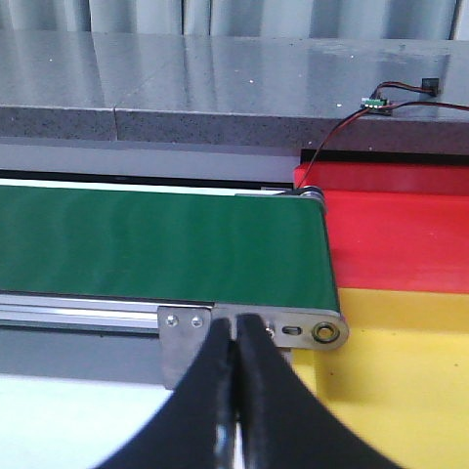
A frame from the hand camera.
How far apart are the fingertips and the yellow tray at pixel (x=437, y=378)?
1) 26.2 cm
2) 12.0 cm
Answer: 1
